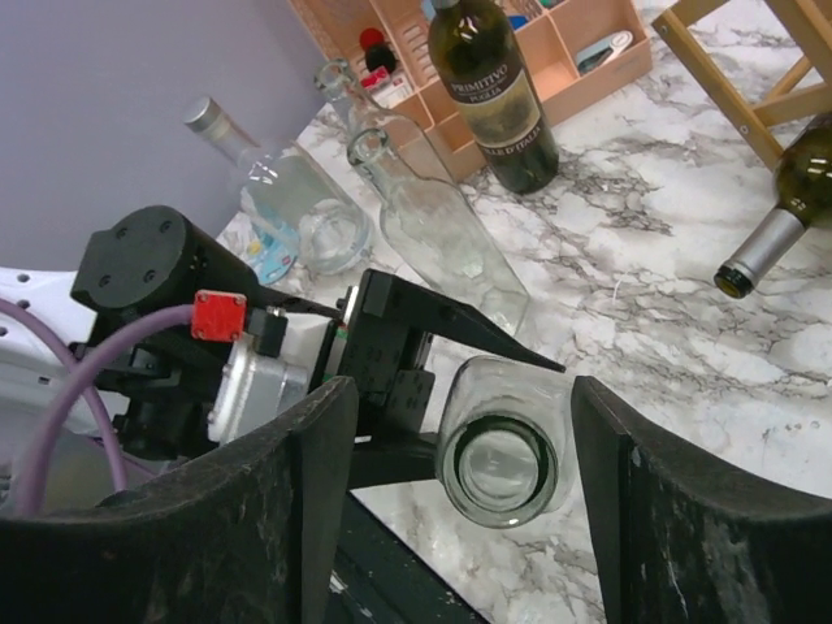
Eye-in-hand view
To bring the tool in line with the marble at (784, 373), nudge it right.
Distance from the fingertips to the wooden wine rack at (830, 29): 34.6 cm.
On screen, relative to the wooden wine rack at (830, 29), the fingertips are lower.
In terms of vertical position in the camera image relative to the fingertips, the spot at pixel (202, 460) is further down.
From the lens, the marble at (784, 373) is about 45.3 cm away.
